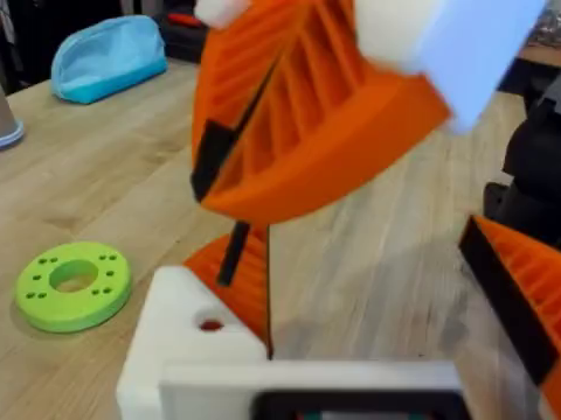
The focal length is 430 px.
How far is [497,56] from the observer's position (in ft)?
0.34

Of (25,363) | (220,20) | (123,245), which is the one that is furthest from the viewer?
(123,245)

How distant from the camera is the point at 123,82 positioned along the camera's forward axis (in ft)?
2.24

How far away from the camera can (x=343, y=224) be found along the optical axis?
1.534ft

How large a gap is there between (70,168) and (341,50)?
0.47 meters

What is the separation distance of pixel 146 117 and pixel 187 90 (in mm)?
121

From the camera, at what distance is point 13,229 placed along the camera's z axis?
1.339 ft

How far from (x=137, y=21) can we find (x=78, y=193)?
1.252 feet

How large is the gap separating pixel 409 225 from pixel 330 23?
39.2 centimetres

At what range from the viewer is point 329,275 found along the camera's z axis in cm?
40.3

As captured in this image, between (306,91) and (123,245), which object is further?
(123,245)

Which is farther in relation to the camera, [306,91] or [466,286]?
[466,286]

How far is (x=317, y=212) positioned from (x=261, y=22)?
13.61 inches

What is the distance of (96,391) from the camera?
0.29 metres

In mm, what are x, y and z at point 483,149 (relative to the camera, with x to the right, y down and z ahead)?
(299, -89, 643)

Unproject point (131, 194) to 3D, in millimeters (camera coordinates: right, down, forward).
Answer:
(-168, -18, 472)

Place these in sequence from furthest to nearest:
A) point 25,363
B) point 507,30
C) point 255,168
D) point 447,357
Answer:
point 447,357 > point 25,363 > point 255,168 > point 507,30

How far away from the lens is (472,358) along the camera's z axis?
0.34 m

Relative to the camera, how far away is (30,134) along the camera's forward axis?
55.7 centimetres

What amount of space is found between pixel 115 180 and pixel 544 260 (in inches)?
18.25

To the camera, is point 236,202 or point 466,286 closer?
point 236,202

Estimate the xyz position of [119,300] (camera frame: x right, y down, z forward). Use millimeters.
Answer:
(-130, 73, 338)

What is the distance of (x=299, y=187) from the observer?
4.54 inches
